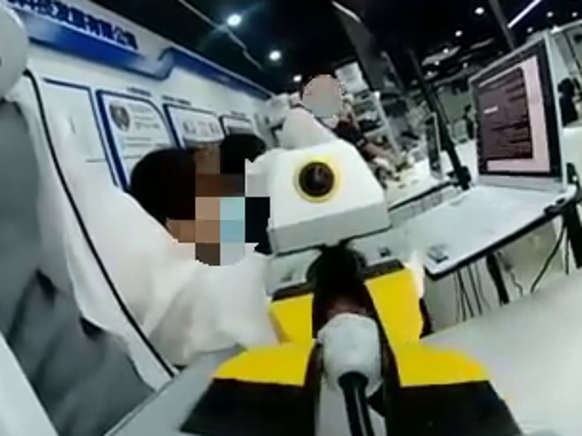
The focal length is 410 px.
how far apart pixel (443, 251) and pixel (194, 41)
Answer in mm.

It comes to 3575mm.

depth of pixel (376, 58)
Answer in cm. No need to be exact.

About 141cm from the camera.

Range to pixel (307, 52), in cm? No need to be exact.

It's roughly 469cm from the lens.

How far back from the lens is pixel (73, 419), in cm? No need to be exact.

Maybe 20cm.

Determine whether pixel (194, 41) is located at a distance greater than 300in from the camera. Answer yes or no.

no

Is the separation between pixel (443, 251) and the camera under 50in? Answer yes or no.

yes

